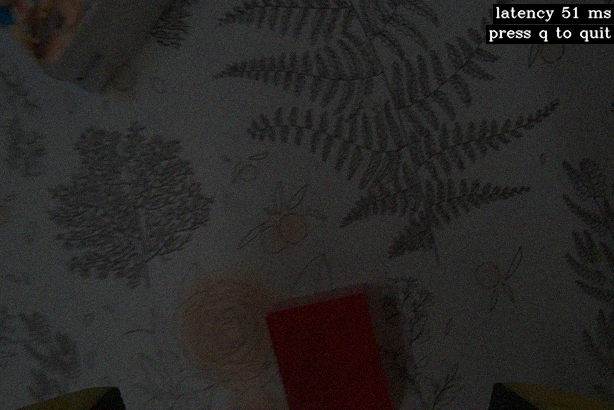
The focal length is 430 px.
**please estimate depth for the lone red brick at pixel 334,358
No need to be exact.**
13 cm

